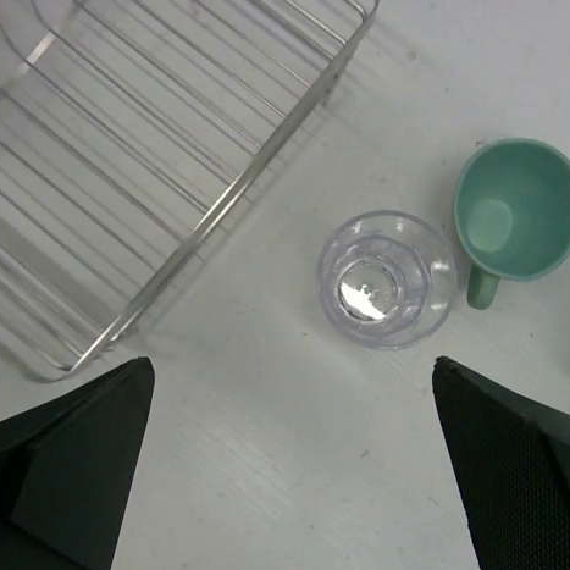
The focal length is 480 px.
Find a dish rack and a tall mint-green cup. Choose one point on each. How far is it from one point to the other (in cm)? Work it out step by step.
Dish rack: pixel (82, 139), depth ≈ 38.0 cm
Tall mint-green cup: pixel (519, 206), depth ≈ 35.6 cm
Difference across the image ≈ 34.2 cm
Depth difference = 38.0 - 35.6 = 2.4 cm
Total distance = √(difference across the image² + depth difference²) = √(34.2² + 2.4²) = 34.3 cm
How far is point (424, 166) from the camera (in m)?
0.374
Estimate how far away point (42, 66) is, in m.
0.384
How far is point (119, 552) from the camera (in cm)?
36.1
